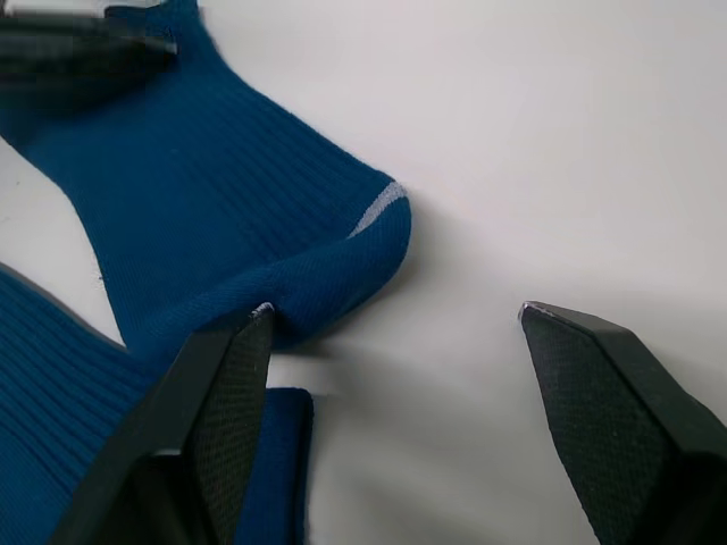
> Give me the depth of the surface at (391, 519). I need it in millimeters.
approx. 97 mm
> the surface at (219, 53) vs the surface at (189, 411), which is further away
the surface at (219, 53)
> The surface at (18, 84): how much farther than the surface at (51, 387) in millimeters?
approx. 39 mm
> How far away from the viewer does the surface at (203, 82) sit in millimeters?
approx. 170 mm
